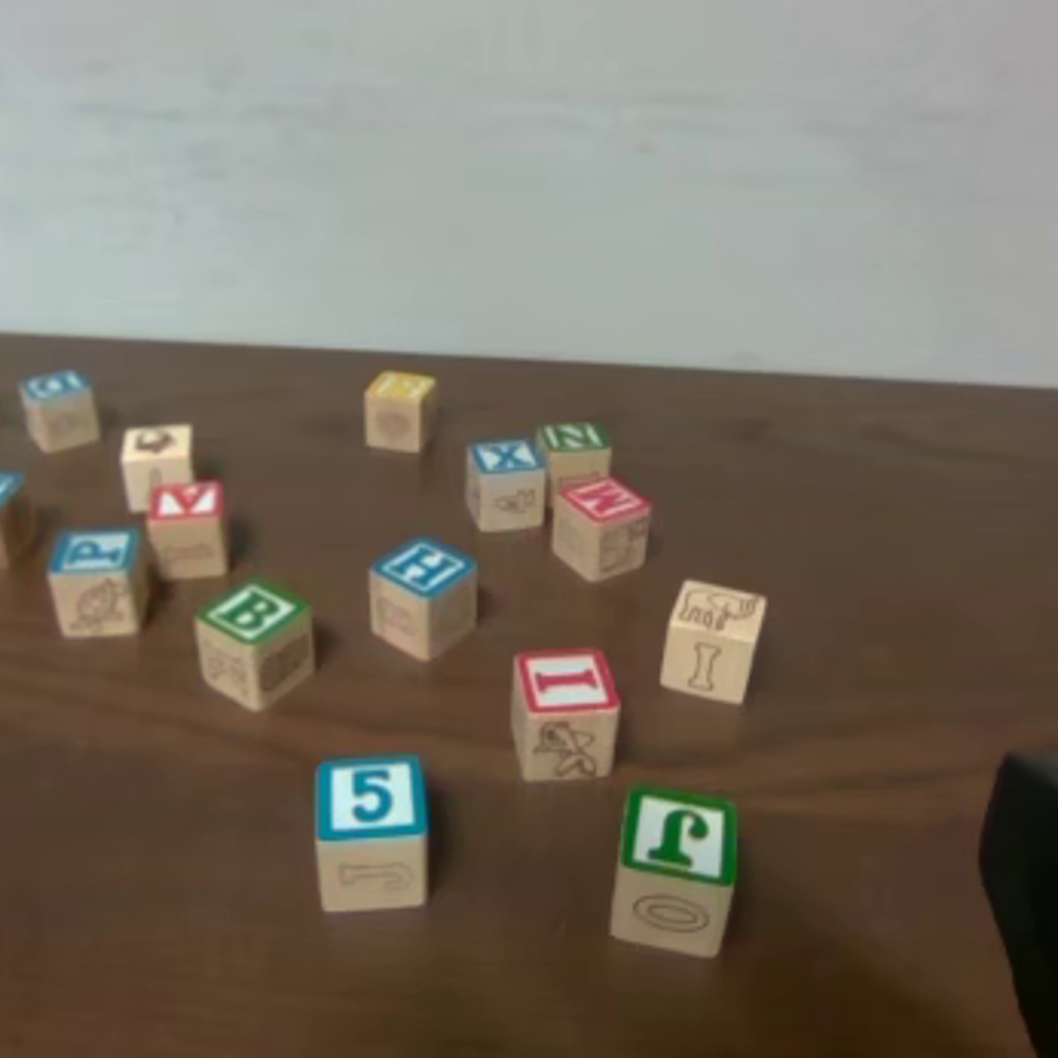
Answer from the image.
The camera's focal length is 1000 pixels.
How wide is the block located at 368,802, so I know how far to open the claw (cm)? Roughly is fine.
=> ~3cm.
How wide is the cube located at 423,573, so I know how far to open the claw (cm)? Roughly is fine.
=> ~4cm.
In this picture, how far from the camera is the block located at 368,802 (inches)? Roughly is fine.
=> ~11in.
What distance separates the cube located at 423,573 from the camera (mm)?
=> ~370mm.
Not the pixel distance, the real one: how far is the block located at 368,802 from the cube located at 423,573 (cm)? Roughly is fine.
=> ~11cm.
